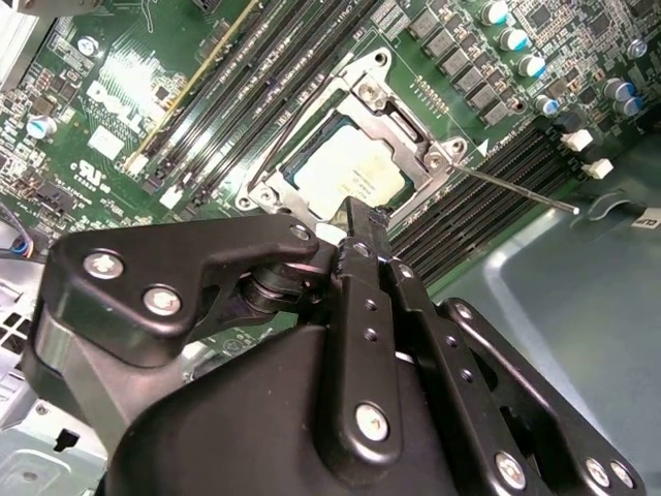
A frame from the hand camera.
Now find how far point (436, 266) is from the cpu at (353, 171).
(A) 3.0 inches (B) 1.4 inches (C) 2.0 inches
(A)
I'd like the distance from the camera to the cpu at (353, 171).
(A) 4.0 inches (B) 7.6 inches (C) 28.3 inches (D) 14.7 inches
(B)
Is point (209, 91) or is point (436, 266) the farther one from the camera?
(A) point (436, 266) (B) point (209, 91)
(A)
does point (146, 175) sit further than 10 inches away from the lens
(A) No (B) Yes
(A)
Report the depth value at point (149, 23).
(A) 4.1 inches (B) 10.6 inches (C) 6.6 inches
(C)
